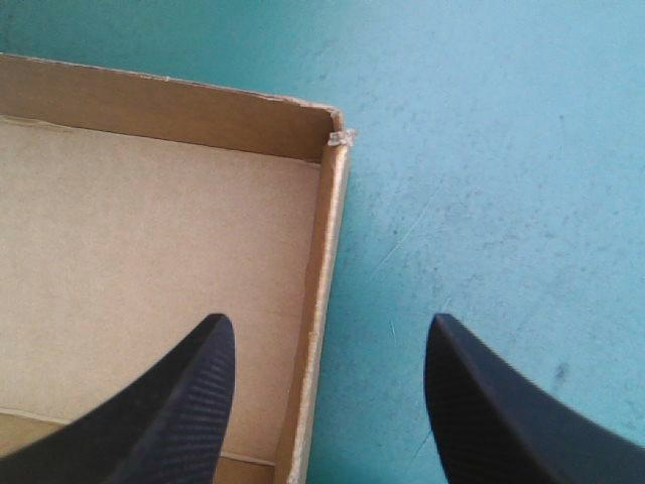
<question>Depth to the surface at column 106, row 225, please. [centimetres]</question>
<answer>30.4 cm.</answer>
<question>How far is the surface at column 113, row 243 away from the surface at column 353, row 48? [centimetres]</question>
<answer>18.8 cm.</answer>
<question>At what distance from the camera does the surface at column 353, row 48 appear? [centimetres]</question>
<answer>30.5 cm.</answer>
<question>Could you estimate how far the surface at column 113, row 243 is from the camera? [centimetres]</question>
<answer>30.3 cm.</answer>
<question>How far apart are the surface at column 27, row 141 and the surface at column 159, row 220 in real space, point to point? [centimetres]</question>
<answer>9.8 cm.</answer>
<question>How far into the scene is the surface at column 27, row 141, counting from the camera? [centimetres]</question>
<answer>31.2 cm.</answer>
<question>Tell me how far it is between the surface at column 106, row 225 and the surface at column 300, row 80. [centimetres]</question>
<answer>14.8 cm.</answer>
